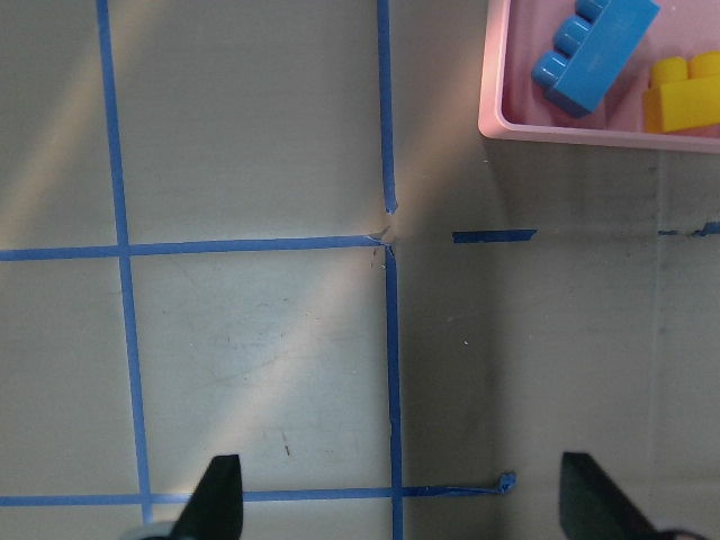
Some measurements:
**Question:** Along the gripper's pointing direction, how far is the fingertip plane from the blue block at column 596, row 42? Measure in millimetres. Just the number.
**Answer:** 273

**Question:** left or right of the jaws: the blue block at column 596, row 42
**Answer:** right

